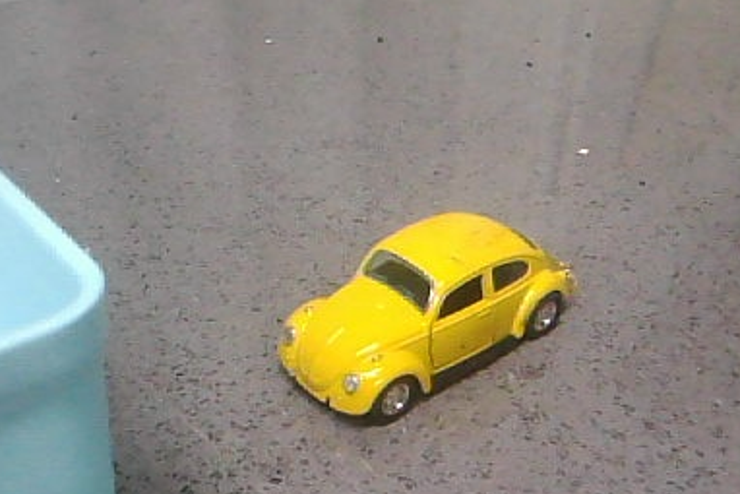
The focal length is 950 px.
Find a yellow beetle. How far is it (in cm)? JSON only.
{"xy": [458, 283], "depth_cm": 29.7}
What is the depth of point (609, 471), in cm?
28.5
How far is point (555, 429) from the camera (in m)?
0.30
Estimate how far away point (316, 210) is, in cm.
40.3
